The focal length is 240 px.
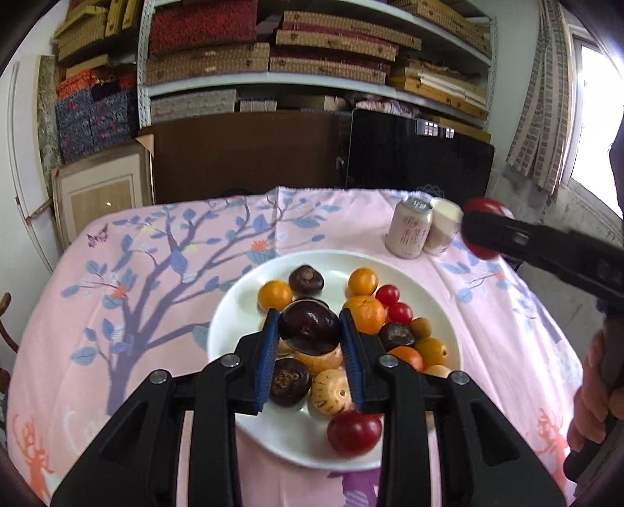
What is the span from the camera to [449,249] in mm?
398

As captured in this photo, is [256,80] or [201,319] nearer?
[201,319]

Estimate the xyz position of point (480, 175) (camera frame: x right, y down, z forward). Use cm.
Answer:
(104.0, -49.4, 111.6)

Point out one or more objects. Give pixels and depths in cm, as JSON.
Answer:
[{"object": "dark purple round fruit", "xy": [310, 327], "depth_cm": 10.4}, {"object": "white oval plate", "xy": [241, 295], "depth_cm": 25.2}, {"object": "desk", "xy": [116, 312], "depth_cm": 23.5}, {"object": "pink drink can", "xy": [408, 228], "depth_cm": 34.3}, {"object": "paper cup", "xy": [442, 225], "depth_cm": 34.4}]

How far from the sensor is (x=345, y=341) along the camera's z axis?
0.099 metres

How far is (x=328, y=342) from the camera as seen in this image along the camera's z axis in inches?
4.16

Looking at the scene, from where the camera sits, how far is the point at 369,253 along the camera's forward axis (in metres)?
0.378

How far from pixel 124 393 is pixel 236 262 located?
23.1 centimetres

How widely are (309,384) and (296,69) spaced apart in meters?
1.070

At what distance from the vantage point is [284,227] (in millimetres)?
409

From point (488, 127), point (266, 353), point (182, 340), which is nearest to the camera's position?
point (266, 353)

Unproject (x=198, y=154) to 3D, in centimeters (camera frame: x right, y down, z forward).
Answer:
(-46.4, -43.4, 87.2)

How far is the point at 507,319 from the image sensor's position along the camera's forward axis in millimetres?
260

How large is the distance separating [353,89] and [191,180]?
83.3cm

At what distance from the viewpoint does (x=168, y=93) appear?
28.85 inches

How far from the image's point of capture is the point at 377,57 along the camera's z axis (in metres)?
0.775

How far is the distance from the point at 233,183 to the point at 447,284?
92.1 cm

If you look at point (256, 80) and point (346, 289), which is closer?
point (346, 289)
